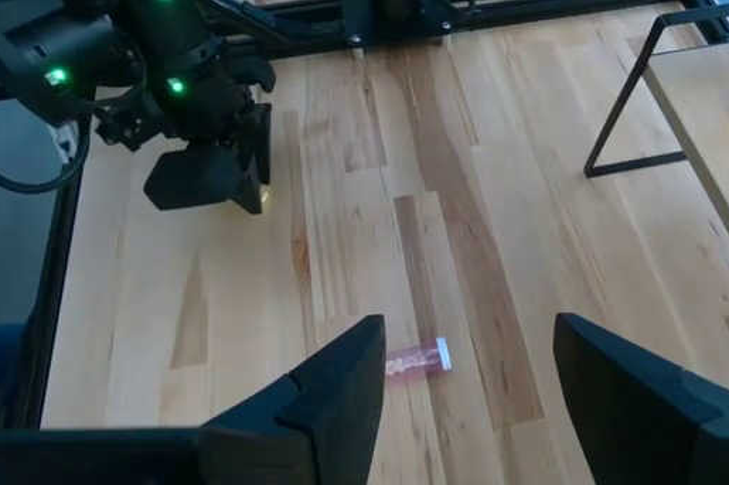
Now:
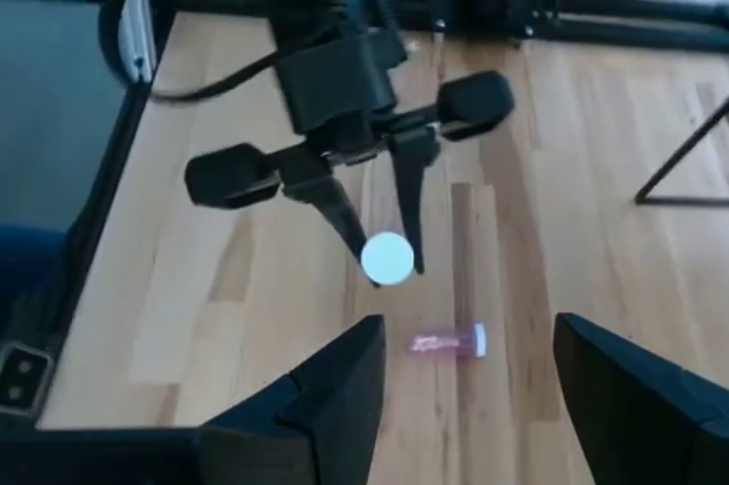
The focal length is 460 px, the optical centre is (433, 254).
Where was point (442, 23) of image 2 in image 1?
[357, 38]
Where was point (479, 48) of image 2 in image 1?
[401, 54]
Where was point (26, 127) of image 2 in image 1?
out of view
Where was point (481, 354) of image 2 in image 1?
[448, 366]
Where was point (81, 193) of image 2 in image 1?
[30, 288]
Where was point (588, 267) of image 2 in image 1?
[546, 253]
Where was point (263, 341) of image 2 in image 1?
[231, 398]
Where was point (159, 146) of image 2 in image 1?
[99, 224]
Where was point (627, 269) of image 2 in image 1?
[587, 246]
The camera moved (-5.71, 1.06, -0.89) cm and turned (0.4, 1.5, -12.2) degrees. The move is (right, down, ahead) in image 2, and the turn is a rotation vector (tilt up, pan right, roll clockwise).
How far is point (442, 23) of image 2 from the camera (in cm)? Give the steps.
Match in image 1: (357, 38)
Lens distortion: small
With the camera's turn undone = (357, 38) rotated by (-0.4, -1.5, 12.2) degrees = (392, 29)
Shift in x = 392 - 442 = -50 px
Pixels from centre = 392 - 433 = -41 px
Depth = (focal length * move right - pixels from centre * move ahead) / shift = (460 * (-5.71) - (-41) * (-0.89)) / (-50) = (-2626.6 - 36.49) / (-50) = -2663.09 / (-50) = 53.3 cm
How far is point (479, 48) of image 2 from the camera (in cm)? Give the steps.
Match in image 1: (401, 54)
Lens distortion: small
With the camera's turn undone = (401, 54) rotated by (-0.4, -1.5, 12.2) degrees = (432, 54)
Shift in x = 432 - 479 = -47 px
Pixels from centre = 432 - 433 = -1 px
Depth = (focal length * move right - pixels from centre * move ahead) / shift = (460 * (-5.71) - (-1) * (-0.89)) / (-47) = (-2626.6 - 0.89) / (-47) = -2627.49 / (-47) = 55.9 cm
